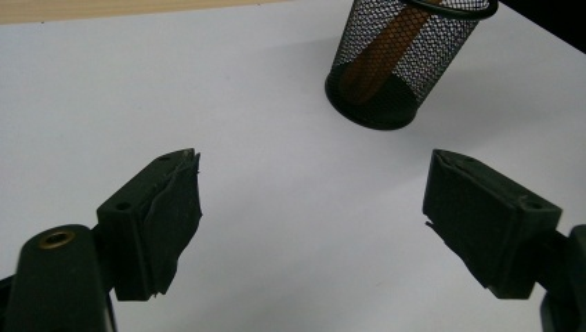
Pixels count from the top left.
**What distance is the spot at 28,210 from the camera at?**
15.6 cm

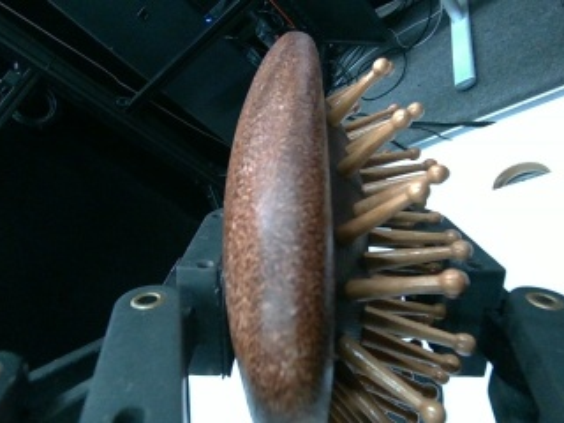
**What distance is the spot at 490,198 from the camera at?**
33.2 cm

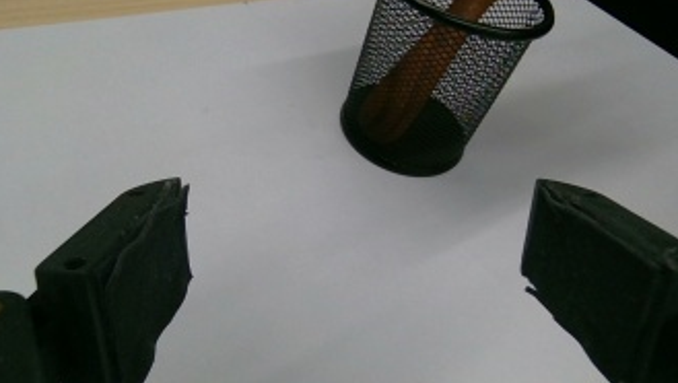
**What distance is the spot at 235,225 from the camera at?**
22.0 cm

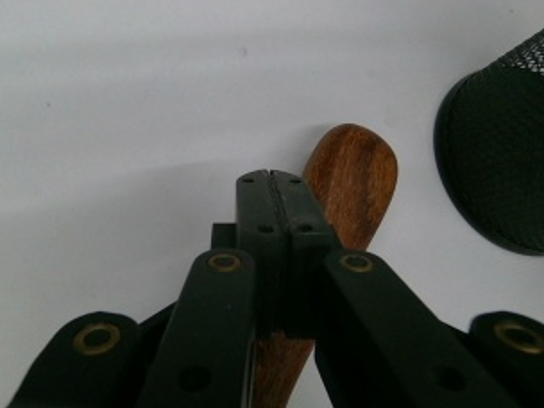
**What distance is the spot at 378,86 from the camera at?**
16.4 cm

